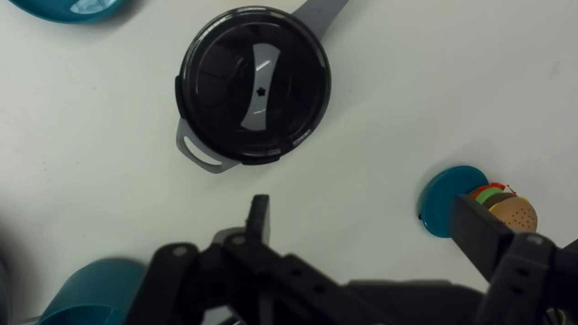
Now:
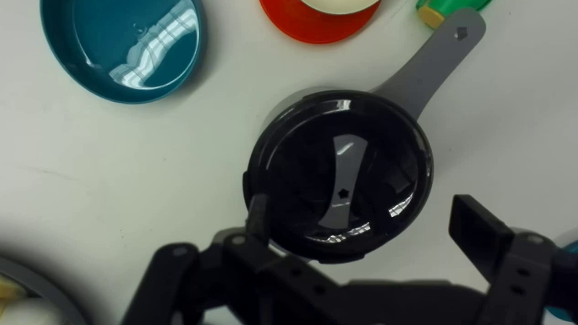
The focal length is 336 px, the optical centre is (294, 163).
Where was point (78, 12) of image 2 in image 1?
out of view
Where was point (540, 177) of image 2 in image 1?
[418, 117]
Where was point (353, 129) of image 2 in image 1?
[268, 39]
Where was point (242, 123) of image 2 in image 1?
[172, 57]
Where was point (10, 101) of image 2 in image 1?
out of view
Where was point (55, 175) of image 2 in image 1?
out of view
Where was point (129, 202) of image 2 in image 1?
[53, 133]
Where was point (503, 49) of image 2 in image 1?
[388, 9]
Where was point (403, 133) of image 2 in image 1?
[307, 47]
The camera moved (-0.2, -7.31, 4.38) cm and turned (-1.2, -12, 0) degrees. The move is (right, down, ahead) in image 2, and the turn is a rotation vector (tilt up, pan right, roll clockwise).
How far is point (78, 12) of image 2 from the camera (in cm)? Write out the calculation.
In image 1: out of view, so can't triangulate
Estimated depth: about 25.7 cm
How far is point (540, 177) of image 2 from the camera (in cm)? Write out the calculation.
In image 1: (418, 117)
Lens distortion: small
Corrected for the turn = (418, 117) rotated by (1.2, 12, 0) degrees = (507, 104)
Disparity in y = 104 - 177 = -73 px
Pixels from centre = 104 - 163 = -59 px
Depth = (focal length * move down - pixels from centre * move ahead) / disparity = (336 * (-7.31) - (-59) * 4.38) / (-73) = (-2456.16 - (-258.42)) / (-73) = -2197.74 / (-73) = 30.1 cm
